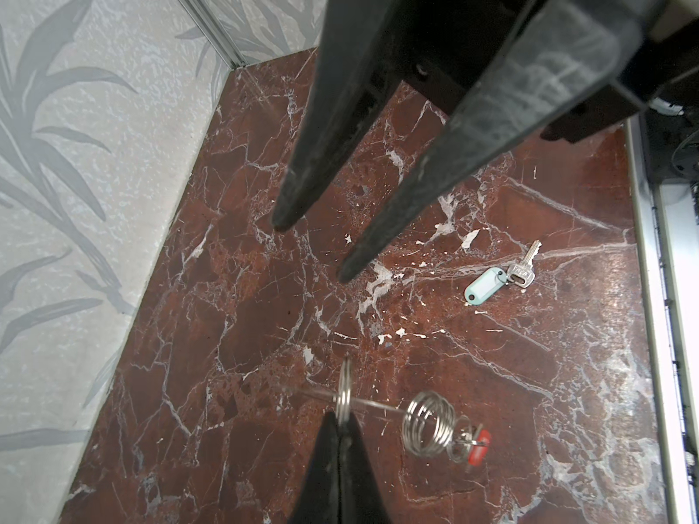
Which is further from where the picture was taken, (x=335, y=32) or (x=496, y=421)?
(x=496, y=421)

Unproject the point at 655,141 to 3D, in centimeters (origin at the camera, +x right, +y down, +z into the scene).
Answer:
(31.6, -11.7, 31.3)

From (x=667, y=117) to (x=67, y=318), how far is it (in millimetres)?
844

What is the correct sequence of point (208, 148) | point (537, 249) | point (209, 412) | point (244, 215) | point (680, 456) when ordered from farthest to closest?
point (208, 148), point (244, 215), point (209, 412), point (537, 249), point (680, 456)

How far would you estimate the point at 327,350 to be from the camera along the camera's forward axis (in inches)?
14.74

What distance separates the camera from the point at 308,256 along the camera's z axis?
43.4 centimetres

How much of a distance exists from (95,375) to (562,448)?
68.1 centimetres

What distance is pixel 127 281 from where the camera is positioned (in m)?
0.547

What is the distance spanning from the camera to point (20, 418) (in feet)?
1.392

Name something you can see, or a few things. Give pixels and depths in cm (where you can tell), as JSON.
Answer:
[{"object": "white-tagged key", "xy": [486, 283], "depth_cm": 33.1}, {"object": "small split ring", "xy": [345, 385]}, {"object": "red-tagged key", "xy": [479, 451], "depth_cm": 27.9}]

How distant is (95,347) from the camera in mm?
504

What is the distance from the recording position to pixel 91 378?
0.502 meters

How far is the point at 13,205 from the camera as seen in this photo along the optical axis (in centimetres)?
40.9

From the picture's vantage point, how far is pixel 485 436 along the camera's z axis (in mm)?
282

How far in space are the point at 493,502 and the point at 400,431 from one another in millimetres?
94

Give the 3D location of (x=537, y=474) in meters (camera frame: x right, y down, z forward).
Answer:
(0.166, 0.175, 0.266)

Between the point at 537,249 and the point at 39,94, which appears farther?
the point at 39,94

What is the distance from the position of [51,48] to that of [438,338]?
688 millimetres
